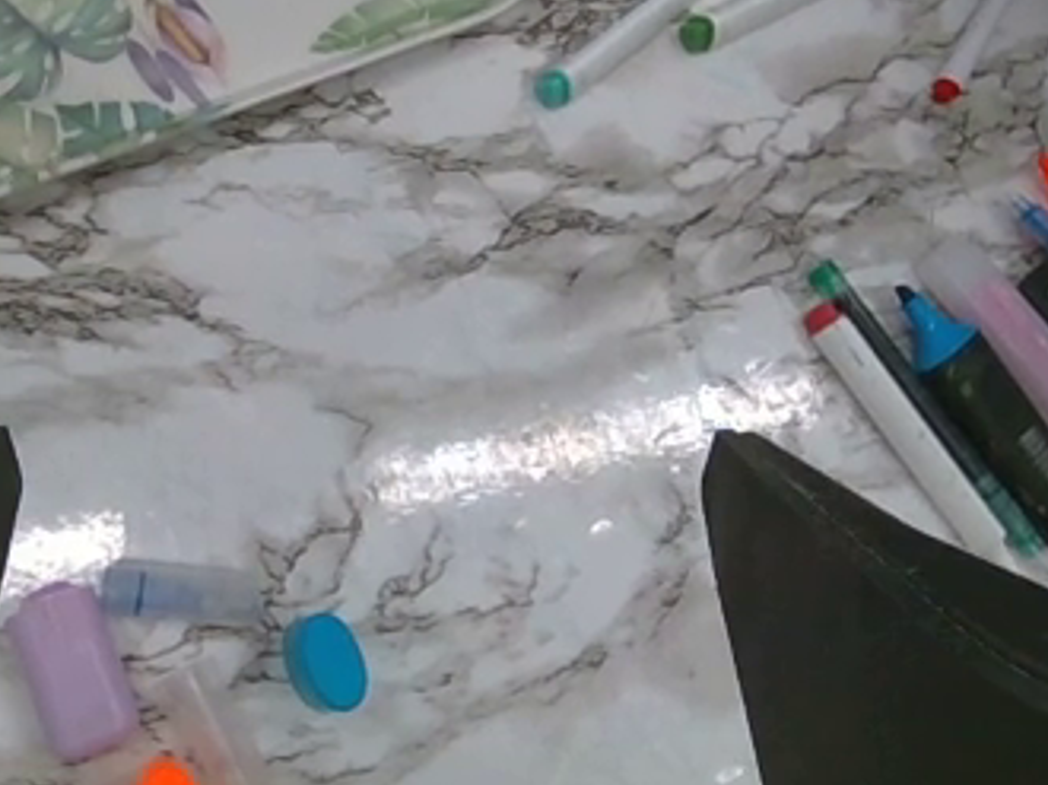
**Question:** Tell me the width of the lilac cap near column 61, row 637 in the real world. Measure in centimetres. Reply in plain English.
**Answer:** Approximately 2.2 cm.

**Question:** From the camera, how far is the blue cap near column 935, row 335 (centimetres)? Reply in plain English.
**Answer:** 40.7 cm.

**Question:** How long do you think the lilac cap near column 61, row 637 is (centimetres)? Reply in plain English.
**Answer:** Looks like 4.4 cm.

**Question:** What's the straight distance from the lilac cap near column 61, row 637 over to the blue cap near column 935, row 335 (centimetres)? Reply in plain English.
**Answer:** The distance is about 28.6 cm.

